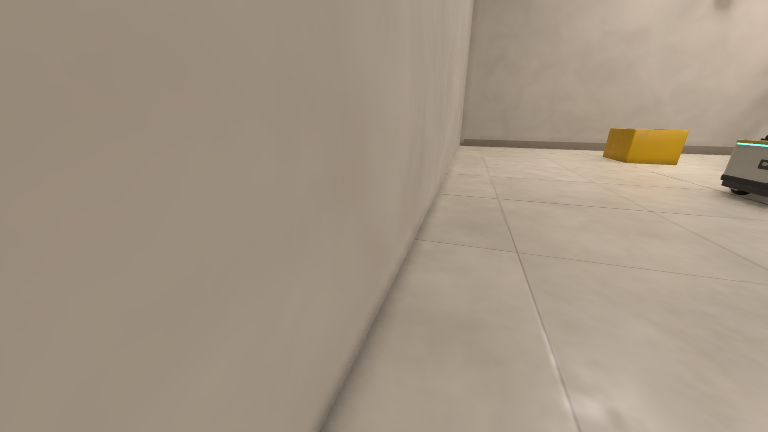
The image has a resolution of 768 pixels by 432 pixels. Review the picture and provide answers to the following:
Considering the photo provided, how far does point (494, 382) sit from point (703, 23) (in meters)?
4.958

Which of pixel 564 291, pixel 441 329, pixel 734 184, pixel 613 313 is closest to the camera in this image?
pixel 441 329

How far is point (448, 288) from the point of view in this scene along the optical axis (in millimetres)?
611

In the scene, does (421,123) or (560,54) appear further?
(560,54)

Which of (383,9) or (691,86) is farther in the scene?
(691,86)

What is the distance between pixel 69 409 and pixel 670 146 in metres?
3.609

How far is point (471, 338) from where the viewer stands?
18.54 inches

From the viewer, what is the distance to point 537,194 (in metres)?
1.415

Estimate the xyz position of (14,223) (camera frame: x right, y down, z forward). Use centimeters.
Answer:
(-11.7, 0.2, 8.7)

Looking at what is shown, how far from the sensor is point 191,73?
0.136 meters

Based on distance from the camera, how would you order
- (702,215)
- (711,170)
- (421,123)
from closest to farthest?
(421,123) < (702,215) < (711,170)

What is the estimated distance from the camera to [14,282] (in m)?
0.088

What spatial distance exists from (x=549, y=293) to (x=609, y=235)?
1.666 feet

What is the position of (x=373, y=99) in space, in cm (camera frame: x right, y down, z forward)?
(-1.5, -16.3, 38.5)

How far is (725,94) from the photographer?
3.200m

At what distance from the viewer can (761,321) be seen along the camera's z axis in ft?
1.707

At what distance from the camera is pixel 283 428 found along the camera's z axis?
0.251 m

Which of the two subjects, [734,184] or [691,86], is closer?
[734,184]

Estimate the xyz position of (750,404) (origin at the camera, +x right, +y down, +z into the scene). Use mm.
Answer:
(487, 251, 366)

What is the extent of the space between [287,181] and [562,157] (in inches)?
134.07

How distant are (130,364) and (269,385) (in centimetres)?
12.5

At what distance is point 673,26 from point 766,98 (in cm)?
132.0

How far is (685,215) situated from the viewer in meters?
1.118
